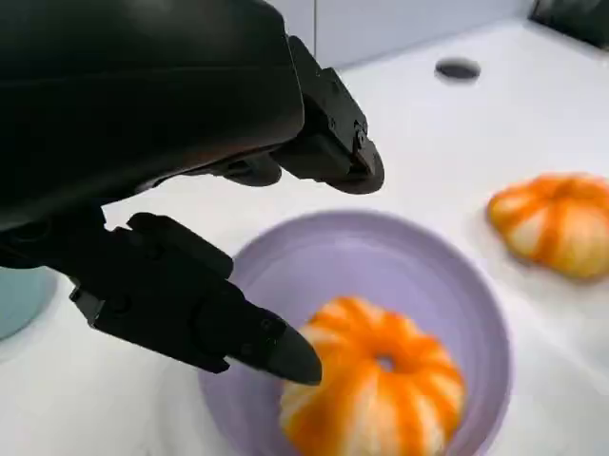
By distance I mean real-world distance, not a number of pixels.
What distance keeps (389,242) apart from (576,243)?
12.8cm

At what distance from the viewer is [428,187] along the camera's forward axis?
343 millimetres

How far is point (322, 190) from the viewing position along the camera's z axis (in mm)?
349

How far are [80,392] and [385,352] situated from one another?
0.667ft

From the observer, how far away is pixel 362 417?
181 mm

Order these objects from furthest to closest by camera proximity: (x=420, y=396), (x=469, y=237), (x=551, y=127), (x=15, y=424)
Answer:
(x=551, y=127) > (x=469, y=237) > (x=15, y=424) > (x=420, y=396)

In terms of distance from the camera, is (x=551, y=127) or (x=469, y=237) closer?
(x=469, y=237)

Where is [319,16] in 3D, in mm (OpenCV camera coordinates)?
(11, -248, 431)

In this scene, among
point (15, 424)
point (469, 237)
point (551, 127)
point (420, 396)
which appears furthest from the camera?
point (551, 127)

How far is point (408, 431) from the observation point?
179 mm

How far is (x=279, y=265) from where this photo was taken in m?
0.295

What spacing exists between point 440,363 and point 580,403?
0.322ft

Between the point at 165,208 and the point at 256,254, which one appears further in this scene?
the point at 165,208

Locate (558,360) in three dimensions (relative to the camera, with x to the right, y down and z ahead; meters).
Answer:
(0.163, 0.087, 0.243)

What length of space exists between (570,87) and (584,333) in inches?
12.36

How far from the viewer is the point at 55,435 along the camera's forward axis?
0.762 feet

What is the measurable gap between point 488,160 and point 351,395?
0.276m

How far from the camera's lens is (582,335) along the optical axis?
0.253 metres

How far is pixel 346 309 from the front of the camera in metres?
0.231

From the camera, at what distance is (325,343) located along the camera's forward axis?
20.9 cm

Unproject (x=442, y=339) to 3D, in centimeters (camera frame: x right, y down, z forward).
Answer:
(8.9, 7.5, 25.3)

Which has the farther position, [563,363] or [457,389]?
[563,363]

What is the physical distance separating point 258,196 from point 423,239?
0.153 meters
